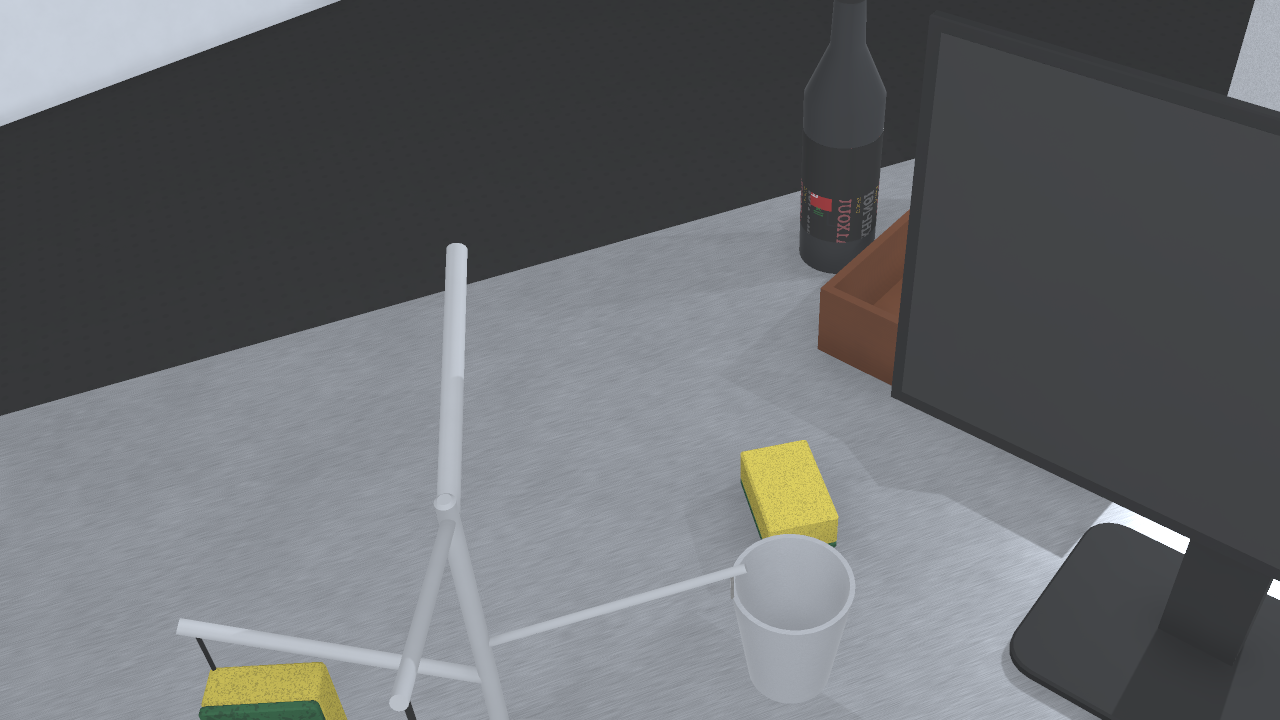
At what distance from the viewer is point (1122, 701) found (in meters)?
0.908

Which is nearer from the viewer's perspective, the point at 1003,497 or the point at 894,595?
the point at 894,595

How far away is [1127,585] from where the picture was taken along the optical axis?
98.0cm

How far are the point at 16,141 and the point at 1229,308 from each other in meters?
3.037

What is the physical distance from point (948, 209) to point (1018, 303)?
0.257 feet

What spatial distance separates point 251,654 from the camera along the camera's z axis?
39.17 inches

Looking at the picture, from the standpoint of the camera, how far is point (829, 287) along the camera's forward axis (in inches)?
45.63

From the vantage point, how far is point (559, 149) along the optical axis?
9.612 ft

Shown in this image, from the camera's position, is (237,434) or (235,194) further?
(235,194)

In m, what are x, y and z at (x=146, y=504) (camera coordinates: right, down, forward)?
(-0.431, 0.126, 1.117)

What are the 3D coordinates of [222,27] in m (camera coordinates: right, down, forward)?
(-1.100, -0.876, 3.370)

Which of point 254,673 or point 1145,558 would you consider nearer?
point 254,673

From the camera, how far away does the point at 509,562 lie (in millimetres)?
1046

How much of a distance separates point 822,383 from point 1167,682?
15.51 inches

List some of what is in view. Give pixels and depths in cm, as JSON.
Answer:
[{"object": "sponge", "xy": [788, 492], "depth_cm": 103.2}]

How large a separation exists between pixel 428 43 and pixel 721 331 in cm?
232.6

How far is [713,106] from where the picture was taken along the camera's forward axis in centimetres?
302.3

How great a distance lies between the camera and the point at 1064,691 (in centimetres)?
91.8
